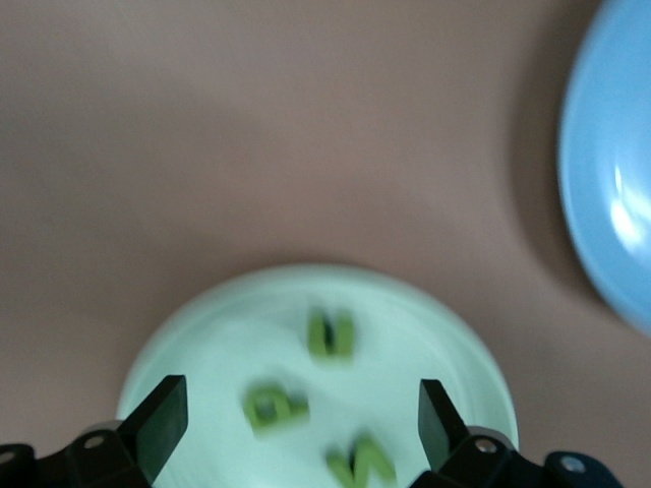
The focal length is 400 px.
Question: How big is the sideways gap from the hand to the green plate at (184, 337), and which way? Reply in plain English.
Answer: In the left-right direction, the green plate at (184, 337) is displaced from the claw by 61 millimetres left.

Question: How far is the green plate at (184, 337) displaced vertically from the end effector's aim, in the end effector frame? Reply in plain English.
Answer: In the gripper frame, the vertical correction needed to align with the green plate at (184, 337) is 16 millimetres up.

